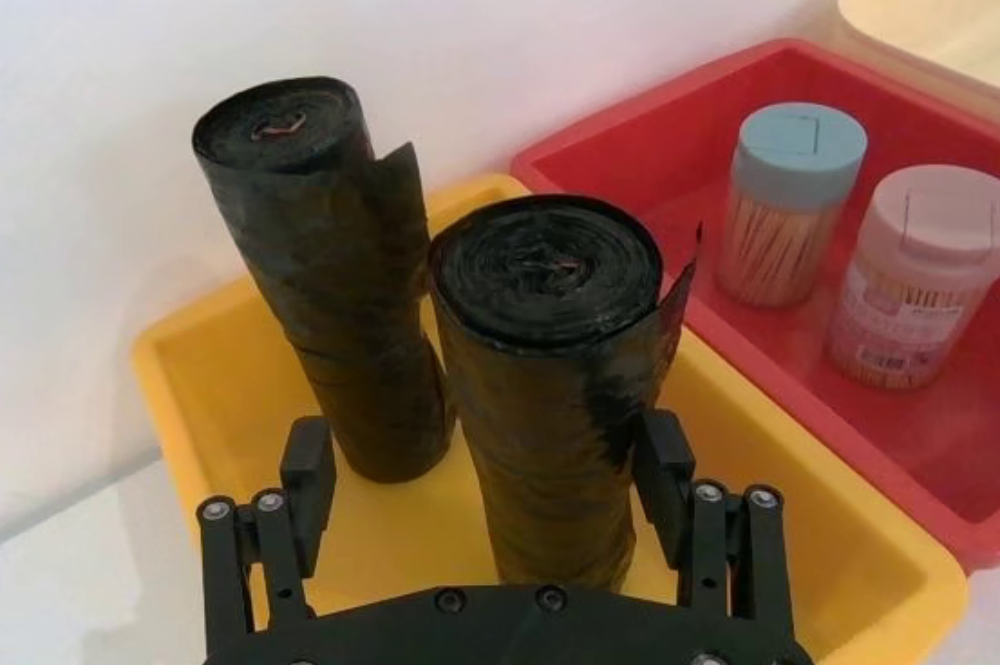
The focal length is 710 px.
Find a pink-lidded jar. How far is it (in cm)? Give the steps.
Location: (944, 224)
Edges: (864, 382), (970, 170)
Size in the image = √((970 − 864)² + (382 − 170)²) = 237 px
Actual size ≈ 9.1 cm
Depth = focal length × actual size / size in the image = 710 × 9.1 / 237 = 27.3 cm
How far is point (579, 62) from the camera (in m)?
0.33
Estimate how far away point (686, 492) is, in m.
0.15
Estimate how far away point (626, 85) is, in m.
0.36
